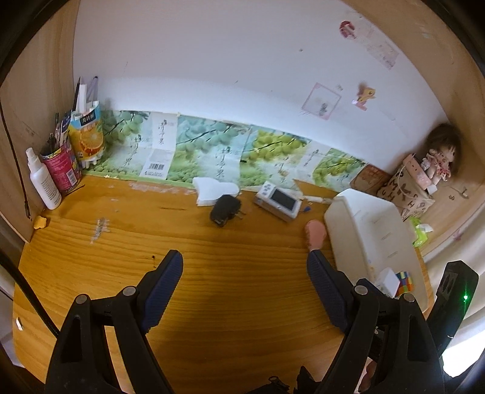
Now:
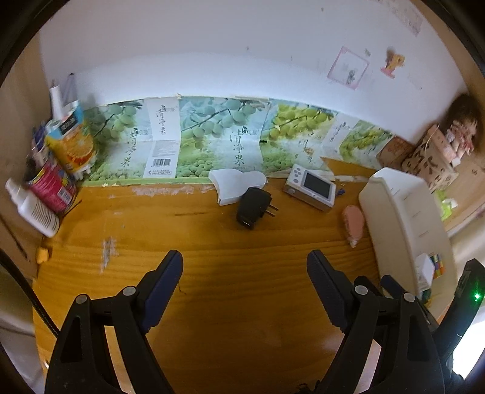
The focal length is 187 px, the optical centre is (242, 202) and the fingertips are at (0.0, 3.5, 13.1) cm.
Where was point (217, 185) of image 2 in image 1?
[198, 189]
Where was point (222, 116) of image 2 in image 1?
[211, 136]
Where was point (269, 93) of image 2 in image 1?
[250, 119]
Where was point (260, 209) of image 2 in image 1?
[230, 212]
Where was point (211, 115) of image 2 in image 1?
[202, 133]
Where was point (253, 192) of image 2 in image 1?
[226, 198]
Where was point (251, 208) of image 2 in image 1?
[223, 211]
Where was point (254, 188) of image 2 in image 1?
[228, 195]
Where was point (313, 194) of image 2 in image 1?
[278, 206]
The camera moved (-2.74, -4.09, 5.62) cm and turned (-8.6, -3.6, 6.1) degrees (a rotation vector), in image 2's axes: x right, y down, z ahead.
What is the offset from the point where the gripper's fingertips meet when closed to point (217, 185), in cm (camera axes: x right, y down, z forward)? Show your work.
In image 1: (198, 189)
Lens distortion: small
With the camera's turn undone = (198, 189) rotated by (8.6, 3.6, -6.1) degrees = (207, 165)
Shift in y = 165 - 185 = -20 px
Pixels from centre = 165 - 202 = -37 px
Depth = (focal length * move down - pixels from centre * move ahead) / shift = (187 * (-4.09) - (-37) * 5.62) / (-20) = (-764.83 - (-207.94)) / (-20) = -556.89 / (-20) = 27.8 cm
Right of the camera ≈ -3.8 cm
Down from the camera ≈ -2.7 cm
Offset = (right, down, depth) - fingertips = (-3.8, -2.7, 27.8) - (0.0, 3.5, 13.1) = (-3.8, -6.2, 14.7) cm
Is that point where the fingertips would close? no
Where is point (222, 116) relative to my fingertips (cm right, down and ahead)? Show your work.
In image 1: (211, 136)
Lens distortion: small
With the camera's turn undone = (211, 136) rotated by (8.6, 3.6, -6.1) degrees = (213, 107)
Shift in x = 213 - 222 = -9 px, too small to triangulate
Depth ≈ 31.1 cm
Right of the camera ≈ -3.6 cm
Down from the camera ≈ -15.5 cm
Offset = (right, down, depth) - fingertips = (-3.6, -15.5, 31.1) - (0.0, 3.5, 13.1) = (-3.6, -19.0, 18.0) cm
Is that point where the fingertips would close? no
